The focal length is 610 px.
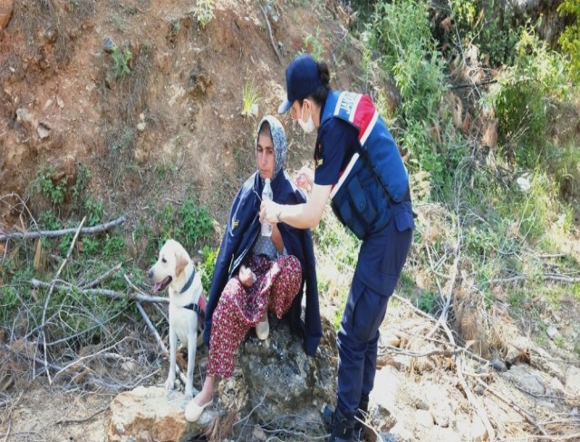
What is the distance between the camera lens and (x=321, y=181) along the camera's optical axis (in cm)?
326

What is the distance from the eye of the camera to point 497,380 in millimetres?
5113

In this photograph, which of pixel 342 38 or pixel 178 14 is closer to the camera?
pixel 178 14

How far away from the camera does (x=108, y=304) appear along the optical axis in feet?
15.9

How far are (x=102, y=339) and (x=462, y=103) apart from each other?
209 inches

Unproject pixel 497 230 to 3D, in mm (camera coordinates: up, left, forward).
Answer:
(-110, -2278, 6695)

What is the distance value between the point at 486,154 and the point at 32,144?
16.9 feet

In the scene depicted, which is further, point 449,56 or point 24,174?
point 449,56

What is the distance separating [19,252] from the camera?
5031mm

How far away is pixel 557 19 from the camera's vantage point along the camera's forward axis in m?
8.45

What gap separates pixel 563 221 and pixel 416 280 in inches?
97.0

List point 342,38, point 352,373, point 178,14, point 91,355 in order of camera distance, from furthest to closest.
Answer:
point 342,38 > point 178,14 > point 91,355 > point 352,373

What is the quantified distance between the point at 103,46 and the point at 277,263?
306 cm

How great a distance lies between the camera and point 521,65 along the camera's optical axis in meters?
7.83

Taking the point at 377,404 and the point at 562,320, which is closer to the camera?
the point at 377,404

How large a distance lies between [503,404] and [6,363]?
378cm

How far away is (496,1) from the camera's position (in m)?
8.19

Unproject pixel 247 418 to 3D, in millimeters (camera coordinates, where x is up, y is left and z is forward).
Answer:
(-1291, 275, 3979)

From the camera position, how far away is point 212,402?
3.98 metres

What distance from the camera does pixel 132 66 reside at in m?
5.67

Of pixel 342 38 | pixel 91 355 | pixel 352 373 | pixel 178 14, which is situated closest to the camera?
pixel 352 373

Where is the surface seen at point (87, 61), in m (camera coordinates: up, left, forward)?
(1.45, 1.84, 5.54)

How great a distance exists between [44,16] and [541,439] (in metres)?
5.40
